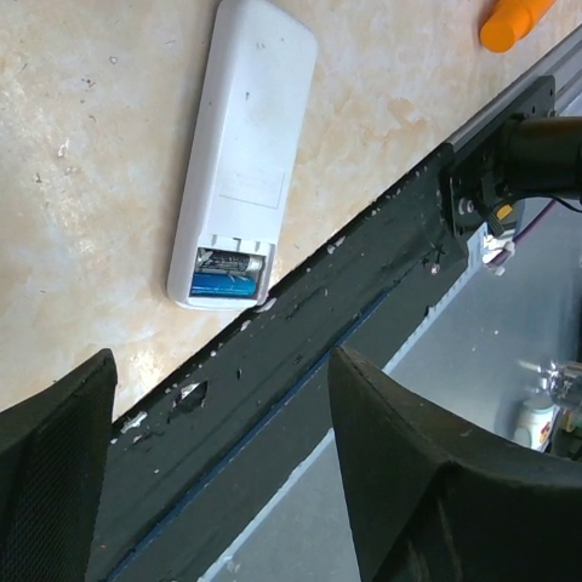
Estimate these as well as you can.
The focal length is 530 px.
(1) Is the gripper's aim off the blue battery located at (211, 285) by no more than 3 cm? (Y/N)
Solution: N.
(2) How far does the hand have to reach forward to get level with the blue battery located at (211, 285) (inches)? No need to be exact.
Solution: 3 in.
